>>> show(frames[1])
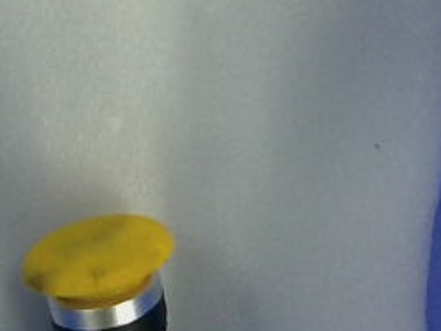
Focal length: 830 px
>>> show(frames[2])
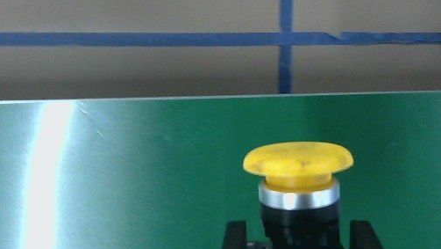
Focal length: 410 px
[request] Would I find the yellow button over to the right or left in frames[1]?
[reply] left
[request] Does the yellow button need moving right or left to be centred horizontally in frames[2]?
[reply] left
